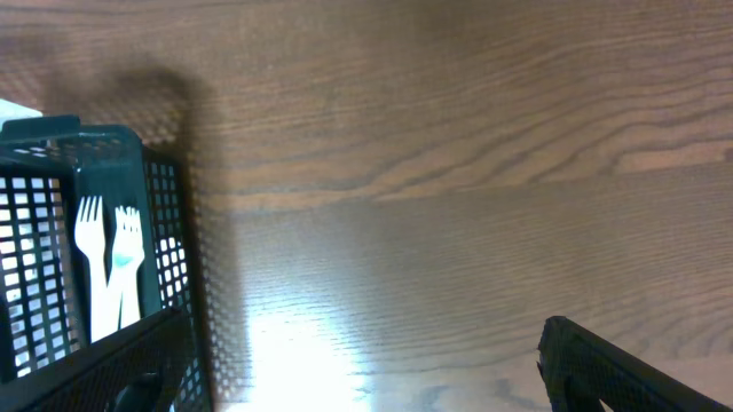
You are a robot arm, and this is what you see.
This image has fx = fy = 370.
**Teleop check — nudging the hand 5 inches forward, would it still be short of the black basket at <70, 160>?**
yes

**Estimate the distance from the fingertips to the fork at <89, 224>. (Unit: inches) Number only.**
13.7

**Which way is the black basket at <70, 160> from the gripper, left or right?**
left

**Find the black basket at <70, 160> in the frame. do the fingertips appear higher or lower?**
lower

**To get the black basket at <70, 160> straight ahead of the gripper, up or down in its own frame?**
down

